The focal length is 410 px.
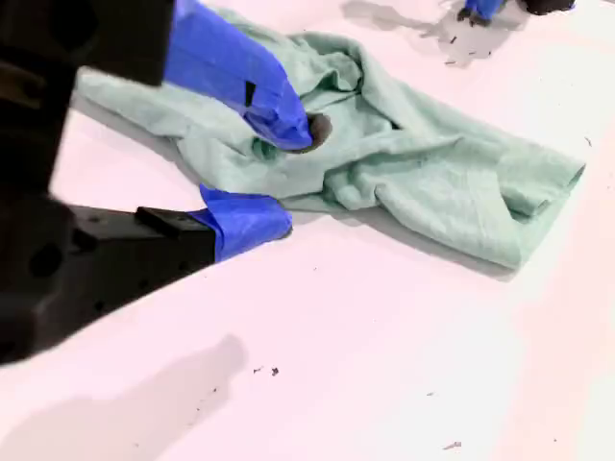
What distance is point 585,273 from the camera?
23.2 cm

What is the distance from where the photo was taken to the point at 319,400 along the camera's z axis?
17.6cm

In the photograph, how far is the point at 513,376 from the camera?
0.634ft

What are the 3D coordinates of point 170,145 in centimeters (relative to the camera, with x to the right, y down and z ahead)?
(-9.6, -5.2, 25.4)

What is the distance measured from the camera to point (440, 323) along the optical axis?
0.205m

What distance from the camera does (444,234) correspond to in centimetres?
22.1

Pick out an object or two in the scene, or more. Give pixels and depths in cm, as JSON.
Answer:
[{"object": "cloth", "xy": [413, 163], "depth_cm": 23.8}]

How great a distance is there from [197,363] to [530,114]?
298mm

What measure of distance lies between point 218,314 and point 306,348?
0.044 m

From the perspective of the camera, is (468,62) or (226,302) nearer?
(226,302)

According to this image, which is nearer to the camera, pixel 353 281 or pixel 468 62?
pixel 353 281

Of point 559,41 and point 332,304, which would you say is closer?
point 332,304

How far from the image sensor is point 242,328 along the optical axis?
0.616 ft

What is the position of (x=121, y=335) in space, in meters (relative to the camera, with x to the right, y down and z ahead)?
(-0.089, 0.054, 0.181)

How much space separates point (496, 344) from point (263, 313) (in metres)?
0.113

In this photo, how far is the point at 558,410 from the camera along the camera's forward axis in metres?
0.185

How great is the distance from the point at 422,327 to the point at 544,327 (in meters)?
0.062

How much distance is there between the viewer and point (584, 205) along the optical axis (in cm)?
26.6
